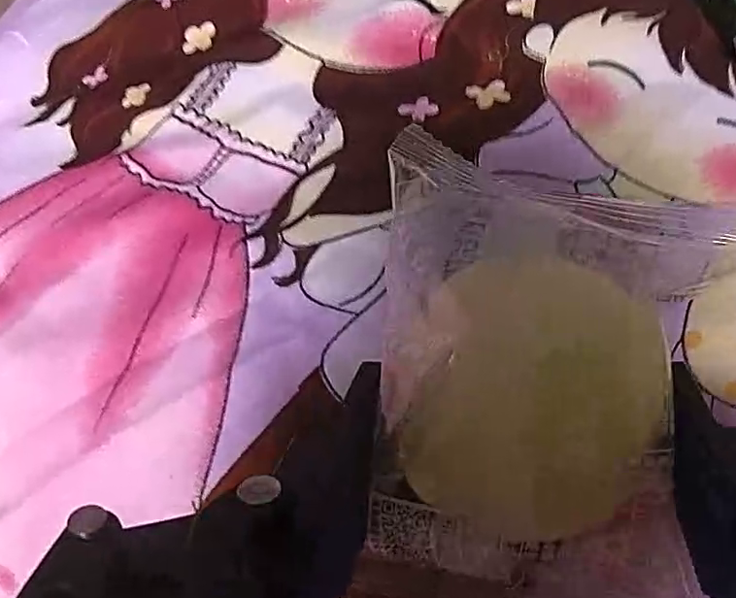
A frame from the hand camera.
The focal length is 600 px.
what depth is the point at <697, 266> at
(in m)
It's about 0.147 m away.
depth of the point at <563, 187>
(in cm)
I'd estimate 16.1 cm.
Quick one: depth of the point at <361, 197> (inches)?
It's about 6.8 in away.
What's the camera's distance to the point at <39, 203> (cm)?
Somewhere near 18.9 cm.
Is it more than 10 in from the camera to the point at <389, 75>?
no
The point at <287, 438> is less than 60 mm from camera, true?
no
